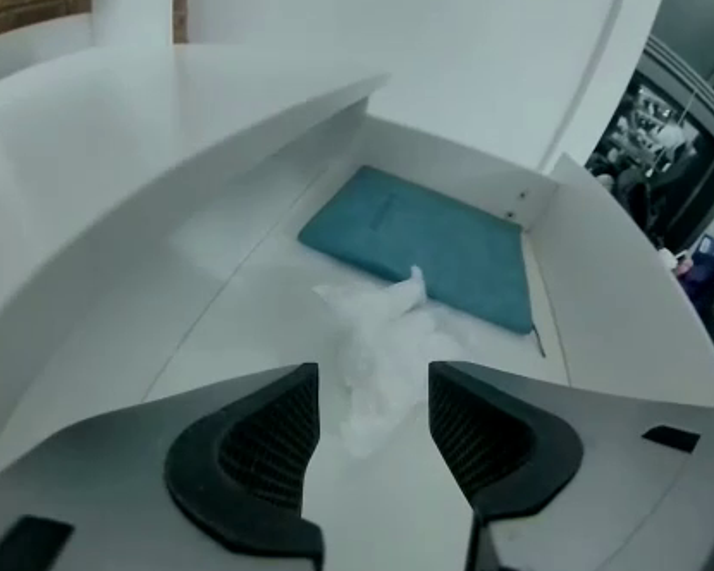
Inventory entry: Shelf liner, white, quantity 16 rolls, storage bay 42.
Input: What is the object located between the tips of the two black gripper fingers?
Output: It is a crumpled, white, tissue-like item.
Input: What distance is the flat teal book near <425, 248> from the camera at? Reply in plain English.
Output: The picture puts the flat teal book near <425, 248> at a depth of 9.1 inches.
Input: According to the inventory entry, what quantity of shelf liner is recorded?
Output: 16 rolls.
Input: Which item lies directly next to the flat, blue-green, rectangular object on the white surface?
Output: A crumpled white item.
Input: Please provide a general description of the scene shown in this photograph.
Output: The photograph shows a white surface with raised sides, on which a flat teal item resembling a notebook and a crumpled white item are resting. Two black gripper fingers extend into view from the bottom, and a darker, cluttered area is visible at the upper right.
